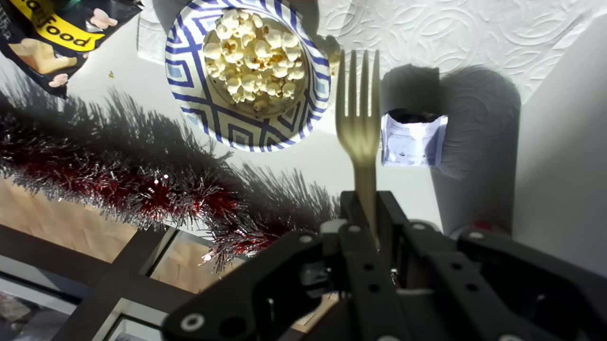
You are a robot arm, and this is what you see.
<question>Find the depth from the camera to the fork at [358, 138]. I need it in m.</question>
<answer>0.193 m</answer>
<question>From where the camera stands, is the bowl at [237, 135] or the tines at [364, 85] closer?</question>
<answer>the tines</answer>
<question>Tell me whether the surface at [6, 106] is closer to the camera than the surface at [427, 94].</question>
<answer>no</answer>
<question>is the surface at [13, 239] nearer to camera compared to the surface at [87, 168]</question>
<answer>no</answer>
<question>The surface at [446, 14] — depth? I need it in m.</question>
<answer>0.289 m</answer>
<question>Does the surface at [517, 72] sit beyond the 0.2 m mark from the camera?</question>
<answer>yes</answer>
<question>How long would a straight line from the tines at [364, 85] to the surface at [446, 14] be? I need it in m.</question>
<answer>0.147 m</answer>
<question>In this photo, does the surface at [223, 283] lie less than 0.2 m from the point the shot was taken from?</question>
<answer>yes</answer>
